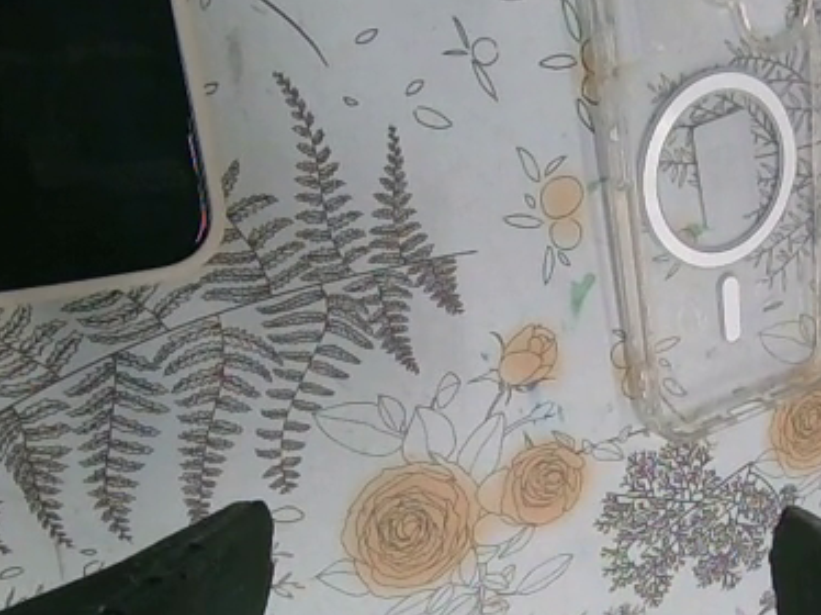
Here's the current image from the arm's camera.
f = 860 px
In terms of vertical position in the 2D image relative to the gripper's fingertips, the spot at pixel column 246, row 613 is further down.
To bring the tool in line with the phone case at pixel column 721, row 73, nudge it right.
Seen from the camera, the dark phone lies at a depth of 15.9 cm.
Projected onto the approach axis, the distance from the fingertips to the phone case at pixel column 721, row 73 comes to 14.4 cm.
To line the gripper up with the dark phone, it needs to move 9.6 cm to the left.
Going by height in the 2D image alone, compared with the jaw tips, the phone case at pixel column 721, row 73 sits higher.
